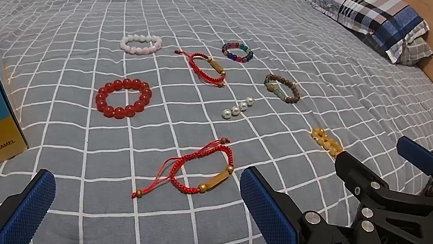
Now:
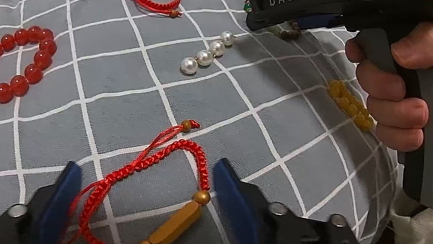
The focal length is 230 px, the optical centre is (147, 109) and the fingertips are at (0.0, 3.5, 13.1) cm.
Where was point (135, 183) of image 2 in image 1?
[197, 161]
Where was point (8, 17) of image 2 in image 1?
[113, 68]
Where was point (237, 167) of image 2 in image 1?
[248, 160]
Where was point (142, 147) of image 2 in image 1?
[201, 147]
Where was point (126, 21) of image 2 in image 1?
[193, 86]
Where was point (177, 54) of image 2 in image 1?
[221, 107]
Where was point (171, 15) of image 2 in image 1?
[219, 85]
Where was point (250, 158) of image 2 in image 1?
[255, 156]
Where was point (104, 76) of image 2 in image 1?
[182, 113]
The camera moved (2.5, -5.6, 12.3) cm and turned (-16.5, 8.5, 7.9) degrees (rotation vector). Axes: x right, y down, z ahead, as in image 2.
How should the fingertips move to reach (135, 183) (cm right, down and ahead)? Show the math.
Same point in image 1: (197, 161)
Lens distortion: small
Without the rotation = (197, 161) rotated by (16.5, -8.5, -7.9) degrees = (163, 89)
Disparity in y = 89 - 183 = -94 px
Pixels from centre = 89 - 109 = -20 px
Depth = (focal length * move down - pixels from centre * move ahead) / disparity = (230 * (-5.6) - (-20) * 12.3) / (-94) = (-1288 - (-246)) / (-94) = -1042 / (-94) = 11.1 cm
Right of the camera = (x - centre x) * depth / focal length = (135 - 147) * 11.1 / 230 = -0.6 cm
Down from the camera = (y - centre y) * depth / focal length = (183 - 109) * 11.1 / 230 = 3.6 cm
Offset = (right, down, depth) - fingertips = (-0.6, 3.6, 11.1) - (0.0, 3.5, 13.1) = (-0.6, 0.1, -2.0) cm
Is that point where the fingertips would close? yes
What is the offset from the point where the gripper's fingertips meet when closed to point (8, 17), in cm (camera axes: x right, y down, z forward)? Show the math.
Same point in image 1: (113, 68)
Lens distortion: too large to triangulate
Depth by eye ≈ 18.5 cm
Right of the camera ≈ -13.9 cm
Down from the camera ≈ -9.1 cm
Offset = (right, down, depth) - fingertips = (-13.9, -9.1, 18.5) - (0.0, 3.5, 13.1) = (-13.9, -12.6, 5.4) cm
Is that point where the fingertips would close? no
